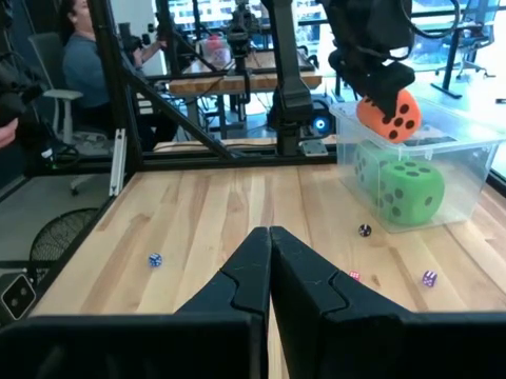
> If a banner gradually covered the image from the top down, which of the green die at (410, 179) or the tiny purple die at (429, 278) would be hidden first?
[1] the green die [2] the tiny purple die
1
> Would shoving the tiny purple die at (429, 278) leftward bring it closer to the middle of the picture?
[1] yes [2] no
1
